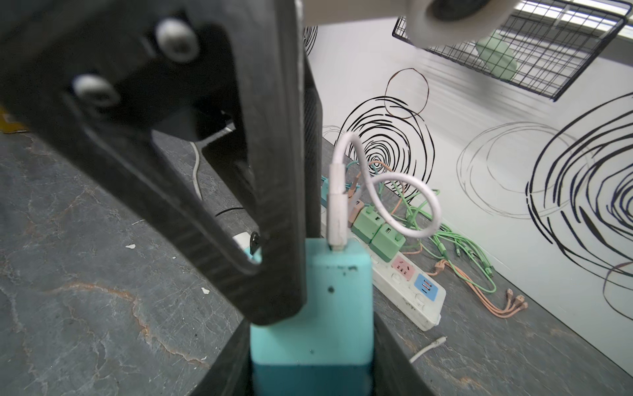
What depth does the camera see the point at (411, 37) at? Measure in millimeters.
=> Roughly 72 mm.
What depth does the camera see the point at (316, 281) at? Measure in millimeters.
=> Roughly 70 mm.
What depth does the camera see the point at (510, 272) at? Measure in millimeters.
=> Roughly 510 mm.
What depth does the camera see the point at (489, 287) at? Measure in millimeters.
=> Roughly 450 mm.
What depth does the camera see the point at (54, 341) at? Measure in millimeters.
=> Roughly 210 mm.
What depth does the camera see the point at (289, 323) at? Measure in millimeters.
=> Roughly 70 mm.
